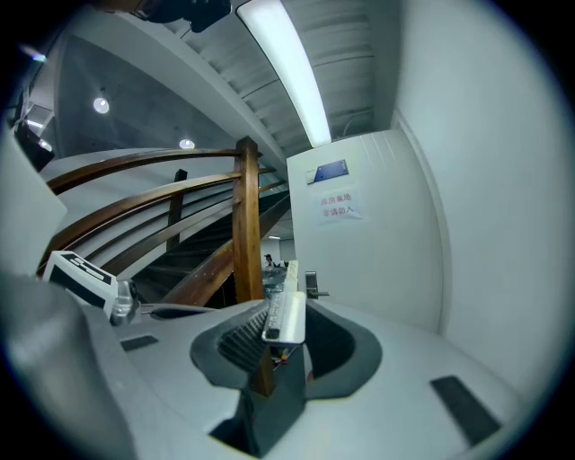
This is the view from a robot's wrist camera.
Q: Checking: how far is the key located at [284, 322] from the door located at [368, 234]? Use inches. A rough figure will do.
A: 30
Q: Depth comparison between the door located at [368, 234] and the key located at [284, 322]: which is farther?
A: door
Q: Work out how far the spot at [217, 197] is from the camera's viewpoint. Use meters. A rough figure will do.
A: 2.35
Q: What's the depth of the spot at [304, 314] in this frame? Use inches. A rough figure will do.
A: 4
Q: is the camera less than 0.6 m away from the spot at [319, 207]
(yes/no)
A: no
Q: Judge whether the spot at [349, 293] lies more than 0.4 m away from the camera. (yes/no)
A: yes
